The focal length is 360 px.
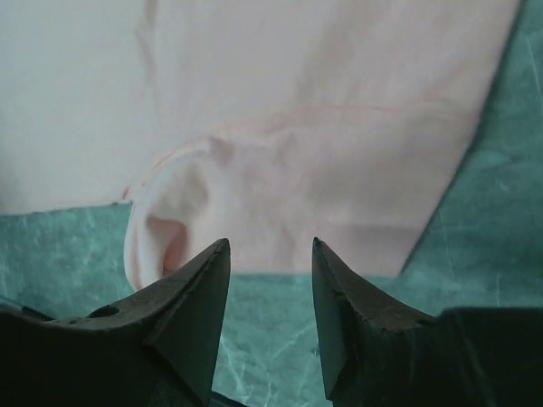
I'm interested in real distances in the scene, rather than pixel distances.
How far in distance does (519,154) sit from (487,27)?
0.050 meters

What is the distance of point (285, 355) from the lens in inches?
9.24

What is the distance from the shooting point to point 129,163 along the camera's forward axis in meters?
0.272

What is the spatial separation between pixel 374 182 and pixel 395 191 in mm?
11

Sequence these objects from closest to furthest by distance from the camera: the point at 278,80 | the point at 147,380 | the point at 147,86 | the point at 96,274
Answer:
the point at 147,380
the point at 278,80
the point at 147,86
the point at 96,274

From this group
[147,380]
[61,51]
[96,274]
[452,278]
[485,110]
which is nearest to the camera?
[147,380]

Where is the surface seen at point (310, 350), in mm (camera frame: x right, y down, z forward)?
(25, 92, 221)

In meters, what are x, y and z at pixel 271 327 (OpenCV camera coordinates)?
(0.000, 0.082, 0.235)

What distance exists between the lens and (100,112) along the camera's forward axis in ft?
0.905

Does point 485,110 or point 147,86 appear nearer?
point 485,110

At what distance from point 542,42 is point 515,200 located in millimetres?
59

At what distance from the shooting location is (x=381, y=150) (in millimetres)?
164

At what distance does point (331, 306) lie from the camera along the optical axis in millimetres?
88

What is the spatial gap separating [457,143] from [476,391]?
0.138 m

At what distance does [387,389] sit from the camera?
53 mm

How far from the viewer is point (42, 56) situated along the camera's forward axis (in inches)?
11.79

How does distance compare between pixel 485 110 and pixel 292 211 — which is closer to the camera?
pixel 485 110

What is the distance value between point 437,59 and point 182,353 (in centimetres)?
14.2

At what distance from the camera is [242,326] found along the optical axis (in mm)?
250

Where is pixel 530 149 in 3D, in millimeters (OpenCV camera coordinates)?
(100, -21, 133)

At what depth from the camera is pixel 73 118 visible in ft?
0.978

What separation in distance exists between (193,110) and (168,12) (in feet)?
0.193

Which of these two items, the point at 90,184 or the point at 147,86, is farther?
the point at 90,184
